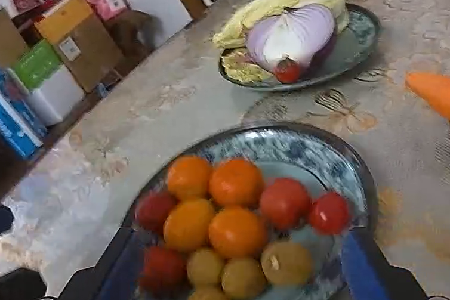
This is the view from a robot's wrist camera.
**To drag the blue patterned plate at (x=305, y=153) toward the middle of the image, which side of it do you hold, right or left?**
left

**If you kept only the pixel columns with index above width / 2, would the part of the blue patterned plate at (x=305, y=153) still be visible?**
yes

